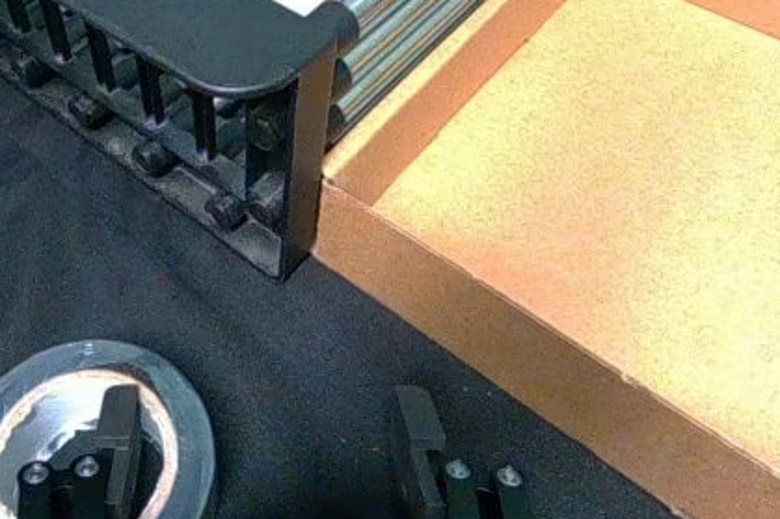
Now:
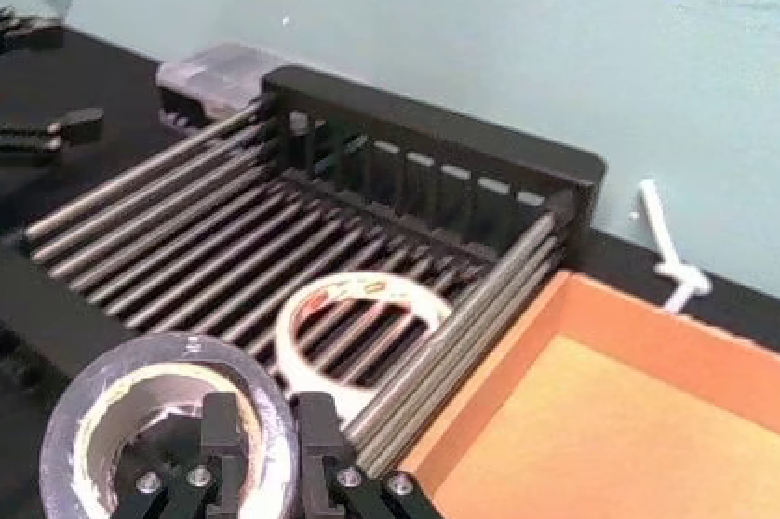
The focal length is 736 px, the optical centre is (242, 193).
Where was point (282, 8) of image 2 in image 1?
out of view
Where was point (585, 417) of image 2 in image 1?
[629, 56]
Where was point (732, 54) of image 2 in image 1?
out of view
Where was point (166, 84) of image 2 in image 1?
out of view
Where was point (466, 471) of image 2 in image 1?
[479, 109]
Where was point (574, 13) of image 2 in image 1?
out of view
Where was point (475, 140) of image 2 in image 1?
out of view
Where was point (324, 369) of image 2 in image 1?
out of view
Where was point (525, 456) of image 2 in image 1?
[553, 95]
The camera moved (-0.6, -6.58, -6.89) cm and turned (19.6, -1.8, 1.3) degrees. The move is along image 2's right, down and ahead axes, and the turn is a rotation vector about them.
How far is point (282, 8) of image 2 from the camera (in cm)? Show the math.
Same point in image 1: out of view, so can't triangulate
Depth by eye ≈ 60.0 cm
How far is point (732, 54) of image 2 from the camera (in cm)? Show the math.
Same point in image 1: out of view, so can't triangulate
Depth by eye ≈ 37.7 cm
